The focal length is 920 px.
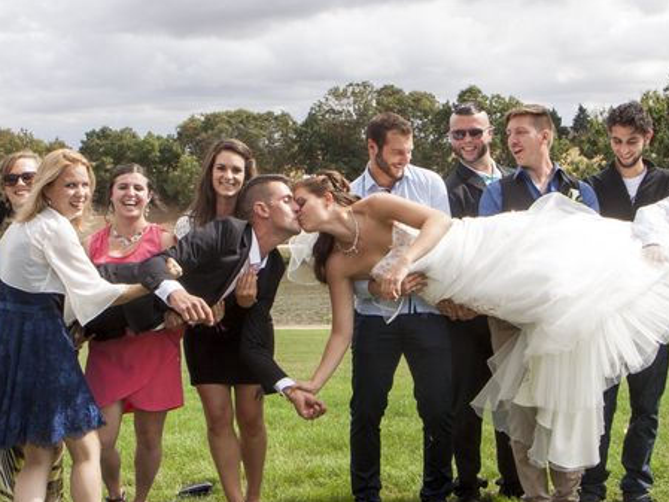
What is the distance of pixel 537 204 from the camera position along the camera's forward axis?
5.11 m

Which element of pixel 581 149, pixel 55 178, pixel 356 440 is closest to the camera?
pixel 55 178

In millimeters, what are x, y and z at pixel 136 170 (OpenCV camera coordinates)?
(-1221, -495, 5673)

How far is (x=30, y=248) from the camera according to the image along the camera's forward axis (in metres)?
4.57

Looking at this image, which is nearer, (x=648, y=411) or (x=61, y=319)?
(x=61, y=319)

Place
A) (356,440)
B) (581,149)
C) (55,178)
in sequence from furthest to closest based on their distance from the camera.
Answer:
(581,149) > (356,440) > (55,178)

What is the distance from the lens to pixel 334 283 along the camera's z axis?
204 inches

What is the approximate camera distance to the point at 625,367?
193 inches

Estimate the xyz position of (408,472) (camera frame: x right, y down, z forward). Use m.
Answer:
(0.53, 1.59, 6.56)

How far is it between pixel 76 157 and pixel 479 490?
131 inches

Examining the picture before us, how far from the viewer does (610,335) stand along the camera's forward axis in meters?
4.81

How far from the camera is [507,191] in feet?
18.8

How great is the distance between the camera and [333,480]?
21.1ft

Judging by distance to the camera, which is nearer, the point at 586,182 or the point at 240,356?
the point at 240,356

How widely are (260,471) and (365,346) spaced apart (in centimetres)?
100

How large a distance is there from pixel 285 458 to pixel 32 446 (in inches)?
107

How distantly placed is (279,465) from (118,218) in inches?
93.5

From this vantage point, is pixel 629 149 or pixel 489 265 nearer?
pixel 489 265

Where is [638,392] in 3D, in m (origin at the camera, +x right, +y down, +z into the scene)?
(1.96, 0.91, 5.93)

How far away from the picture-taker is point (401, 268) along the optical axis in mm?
4783

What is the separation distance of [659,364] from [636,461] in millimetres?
634

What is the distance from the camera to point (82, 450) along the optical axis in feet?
15.4

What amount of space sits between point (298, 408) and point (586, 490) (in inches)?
84.9
